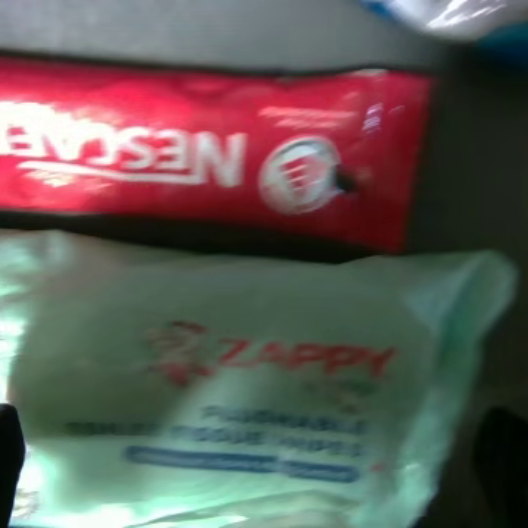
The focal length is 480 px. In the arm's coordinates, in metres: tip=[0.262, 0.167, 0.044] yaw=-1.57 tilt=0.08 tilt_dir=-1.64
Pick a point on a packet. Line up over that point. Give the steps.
Packet: pixel (236, 387)
Spot straight below the gripper: (240, 429)
Gap right in the image ≈ 0.000 m
Gap up in the image ≈ 0.009 m
Image right, in the arm's axes = (cos(yaw), sin(yaw)) = (cos(-1.57), sin(-1.57)) = (0.001, -1.000)
Image up, in the arm's axes = (-sin(yaw), cos(yaw)) = (1.000, 0.001)
Move = gap right * image right + gap up * image up = 0.000 * (0.001, -1.000) + 0.009 * (1.000, 0.001) = (0.009, 0.000) m
Goal = tip + move = (0.262, 0.167) + (0.009, 0.000) = (0.271, 0.167) m
Distance to move = sqrt(0.009^2 + 0.000^2) = 0.009 m
Lined up to begin with (within 0.02 m)? 0.009 < 0.02, so yes
